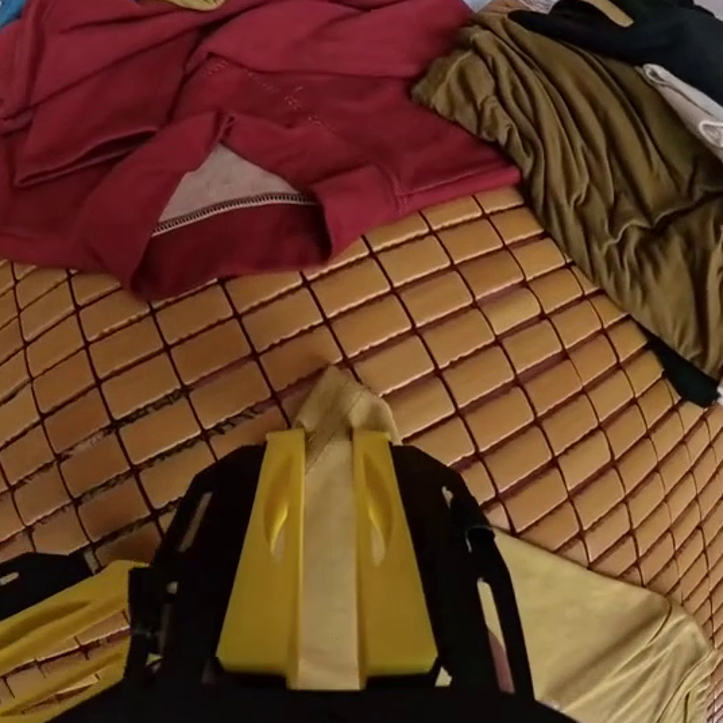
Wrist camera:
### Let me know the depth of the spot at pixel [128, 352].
15.2 centimetres

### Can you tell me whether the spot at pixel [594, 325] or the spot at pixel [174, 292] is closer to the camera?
the spot at pixel [174, 292]

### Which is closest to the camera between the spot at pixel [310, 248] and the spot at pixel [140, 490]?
the spot at pixel [140, 490]

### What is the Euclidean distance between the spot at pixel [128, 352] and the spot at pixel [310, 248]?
9.7 centimetres

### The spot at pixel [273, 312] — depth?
16.9 centimetres

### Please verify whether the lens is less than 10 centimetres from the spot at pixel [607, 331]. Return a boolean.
false

